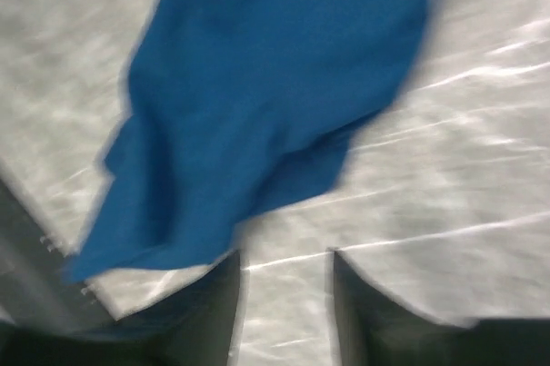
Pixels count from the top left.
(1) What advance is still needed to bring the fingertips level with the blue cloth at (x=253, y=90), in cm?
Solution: 15.6 centimetres
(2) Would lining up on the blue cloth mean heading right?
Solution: no
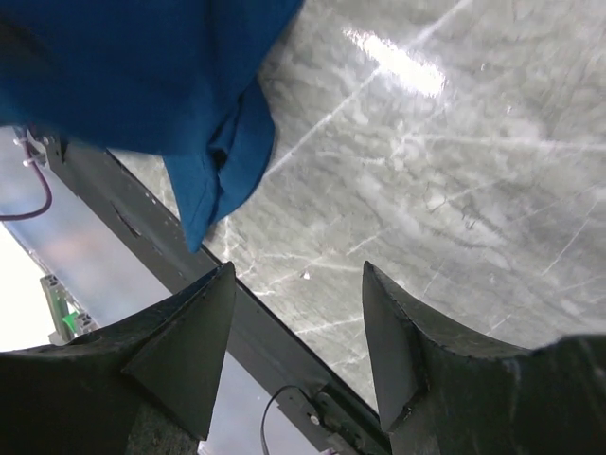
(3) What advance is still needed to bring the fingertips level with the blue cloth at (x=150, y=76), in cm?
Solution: 9.2 centimetres
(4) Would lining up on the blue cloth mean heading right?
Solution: no
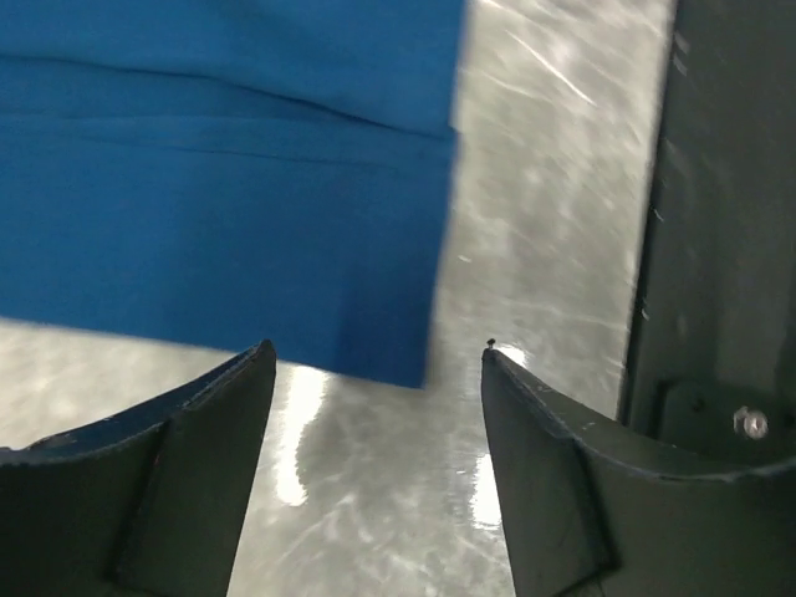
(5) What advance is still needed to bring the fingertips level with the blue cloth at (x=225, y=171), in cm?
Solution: 10.9 centimetres
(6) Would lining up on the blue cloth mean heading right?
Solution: no
